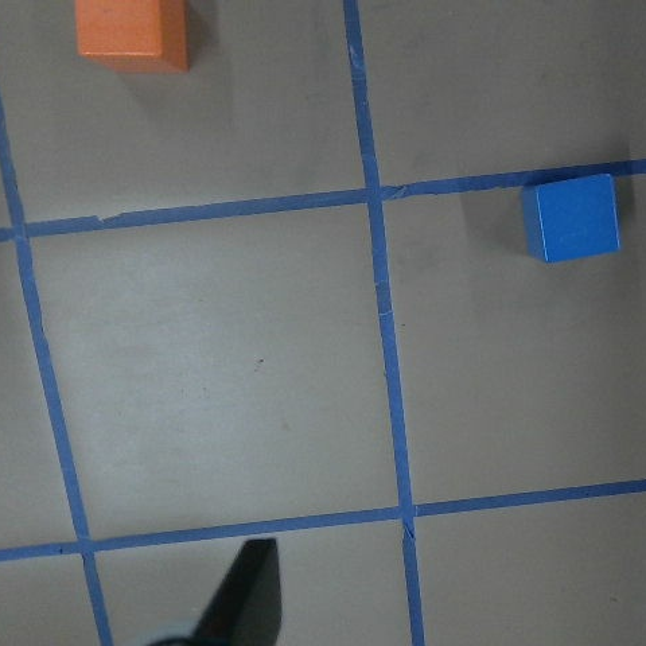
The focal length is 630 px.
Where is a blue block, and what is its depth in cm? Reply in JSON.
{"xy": [569, 216], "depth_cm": 39.2}
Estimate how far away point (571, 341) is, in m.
0.460
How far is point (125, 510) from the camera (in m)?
0.472
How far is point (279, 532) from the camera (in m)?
0.481
